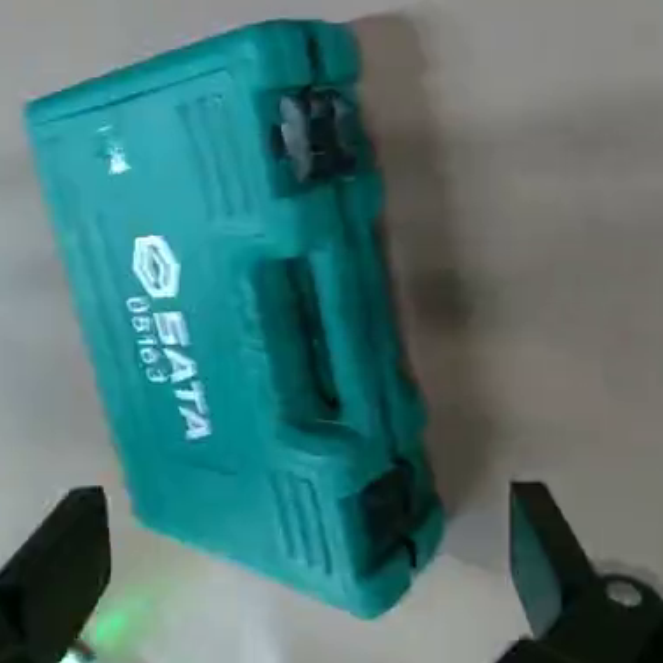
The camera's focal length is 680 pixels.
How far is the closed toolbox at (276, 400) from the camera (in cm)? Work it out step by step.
Actual size ≈ 33.3 cm
Opposite edges: (180, 48), (332, 604)
Apparent size = sqrt((332 - 180)^2 + (604 - 48)^2) = 576 px
Distance from the camera = focal length * actual size / apparent size = 680 * 33.3 / 576 = 39.3 cm
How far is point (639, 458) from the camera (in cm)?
36.9
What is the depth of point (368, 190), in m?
0.40
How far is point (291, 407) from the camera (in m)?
0.40
